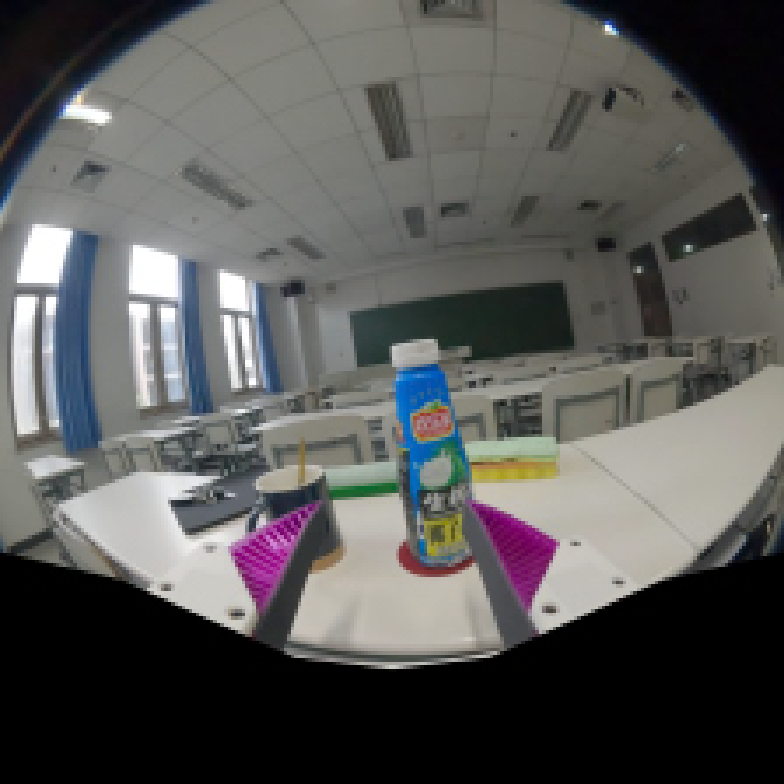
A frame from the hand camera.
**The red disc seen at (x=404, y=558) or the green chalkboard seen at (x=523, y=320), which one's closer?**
The red disc

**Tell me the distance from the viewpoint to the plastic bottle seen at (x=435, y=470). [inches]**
About 9.3 inches

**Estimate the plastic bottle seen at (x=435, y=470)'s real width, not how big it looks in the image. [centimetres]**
About 5.5 centimetres

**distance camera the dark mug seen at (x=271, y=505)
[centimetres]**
About 25.7 centimetres

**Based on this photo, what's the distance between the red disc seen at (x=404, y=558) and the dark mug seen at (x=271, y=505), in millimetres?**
About 141 millimetres

